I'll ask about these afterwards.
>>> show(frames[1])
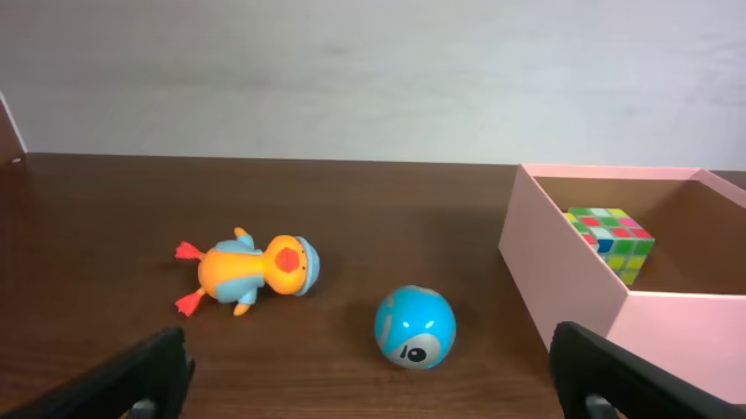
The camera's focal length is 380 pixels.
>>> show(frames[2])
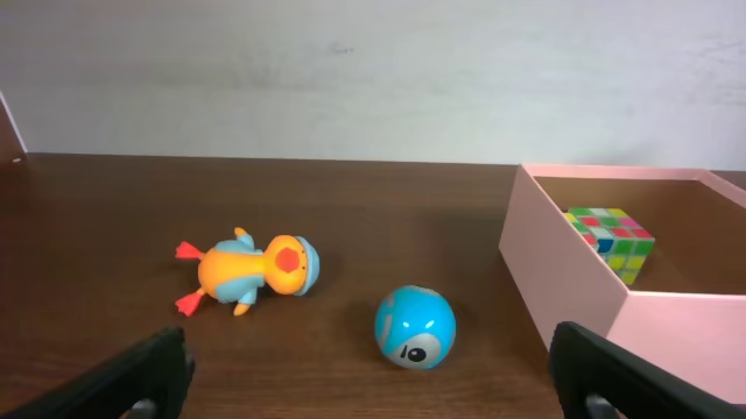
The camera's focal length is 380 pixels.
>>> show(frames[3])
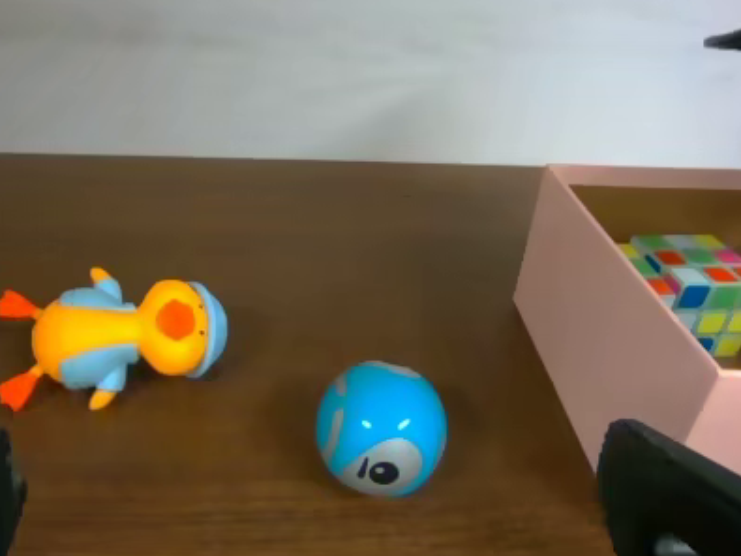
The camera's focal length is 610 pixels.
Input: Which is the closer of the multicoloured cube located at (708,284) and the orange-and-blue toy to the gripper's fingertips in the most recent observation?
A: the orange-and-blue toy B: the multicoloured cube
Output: A
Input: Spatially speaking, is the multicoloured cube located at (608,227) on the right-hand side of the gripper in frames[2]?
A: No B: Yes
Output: B
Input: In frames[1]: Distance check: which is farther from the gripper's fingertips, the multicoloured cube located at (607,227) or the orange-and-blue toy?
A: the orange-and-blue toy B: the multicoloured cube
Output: B
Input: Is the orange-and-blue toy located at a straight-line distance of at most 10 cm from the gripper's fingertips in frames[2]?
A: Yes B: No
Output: B
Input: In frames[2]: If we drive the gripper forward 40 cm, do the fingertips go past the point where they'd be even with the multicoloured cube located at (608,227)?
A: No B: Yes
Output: B
